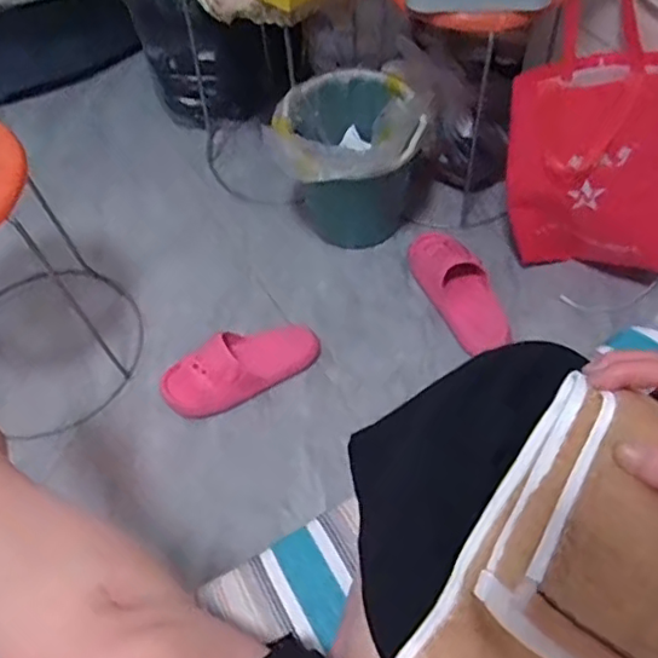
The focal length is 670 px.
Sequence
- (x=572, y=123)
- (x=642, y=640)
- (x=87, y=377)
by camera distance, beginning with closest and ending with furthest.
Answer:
1. (x=642, y=640)
2. (x=572, y=123)
3. (x=87, y=377)

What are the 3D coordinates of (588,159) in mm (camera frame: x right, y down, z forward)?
(407, -267, 1056)

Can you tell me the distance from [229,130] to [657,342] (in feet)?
4.012

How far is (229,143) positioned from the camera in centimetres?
156.9

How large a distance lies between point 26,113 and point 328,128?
38.28 inches

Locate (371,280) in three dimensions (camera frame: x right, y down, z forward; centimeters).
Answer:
(8.2, -9.4, 128.9)

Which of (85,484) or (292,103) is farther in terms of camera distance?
(292,103)

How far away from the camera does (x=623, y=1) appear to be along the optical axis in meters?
1.225

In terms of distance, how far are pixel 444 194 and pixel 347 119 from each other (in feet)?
0.817

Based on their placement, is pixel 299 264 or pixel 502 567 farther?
pixel 299 264

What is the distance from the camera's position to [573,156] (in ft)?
3.460

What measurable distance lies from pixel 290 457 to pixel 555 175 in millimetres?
627

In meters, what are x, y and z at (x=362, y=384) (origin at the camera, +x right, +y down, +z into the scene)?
(0.058, 0.095, 1.163)

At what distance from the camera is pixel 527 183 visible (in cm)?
113.0

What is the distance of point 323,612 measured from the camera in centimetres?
47.3

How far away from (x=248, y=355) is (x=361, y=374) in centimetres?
20.3

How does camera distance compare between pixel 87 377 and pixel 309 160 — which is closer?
pixel 309 160

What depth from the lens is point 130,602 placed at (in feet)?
1.334

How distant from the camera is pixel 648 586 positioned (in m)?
0.342

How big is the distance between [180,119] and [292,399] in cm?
81.9

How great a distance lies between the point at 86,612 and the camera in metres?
0.391

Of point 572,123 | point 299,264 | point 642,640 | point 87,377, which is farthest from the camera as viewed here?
point 299,264

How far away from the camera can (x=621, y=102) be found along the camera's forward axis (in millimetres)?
1013
